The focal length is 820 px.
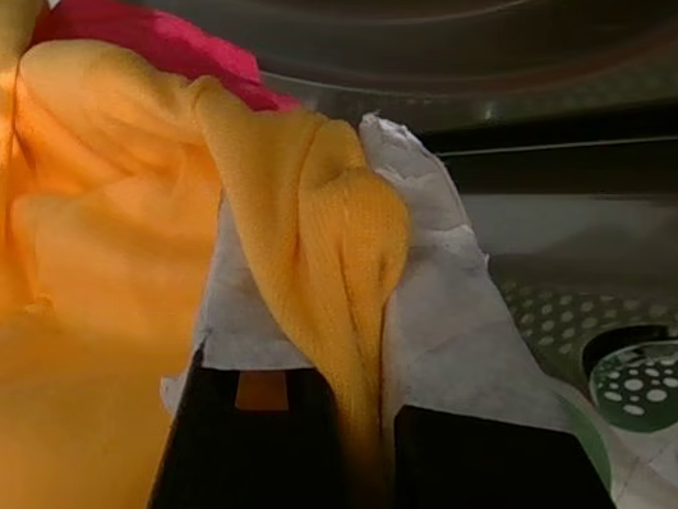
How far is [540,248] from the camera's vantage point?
0.500 meters

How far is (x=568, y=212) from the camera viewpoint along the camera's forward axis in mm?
450

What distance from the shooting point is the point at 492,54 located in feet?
1.194

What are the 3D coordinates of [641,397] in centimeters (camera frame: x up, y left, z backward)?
(-9.6, -20.6, -59.6)

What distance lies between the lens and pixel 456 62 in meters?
0.382

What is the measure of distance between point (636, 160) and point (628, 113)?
1.21 inches

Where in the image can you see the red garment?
(160, 41)

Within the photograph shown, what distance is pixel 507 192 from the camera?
489 millimetres

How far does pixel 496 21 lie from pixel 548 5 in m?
0.031

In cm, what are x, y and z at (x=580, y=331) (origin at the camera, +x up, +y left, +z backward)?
(-4.9, -15.6, -56.0)

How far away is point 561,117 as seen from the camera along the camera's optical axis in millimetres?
407

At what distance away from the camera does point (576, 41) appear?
0.332 m

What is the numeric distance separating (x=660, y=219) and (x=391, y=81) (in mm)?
143

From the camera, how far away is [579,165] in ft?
1.404

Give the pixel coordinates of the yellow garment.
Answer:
(18, 232)
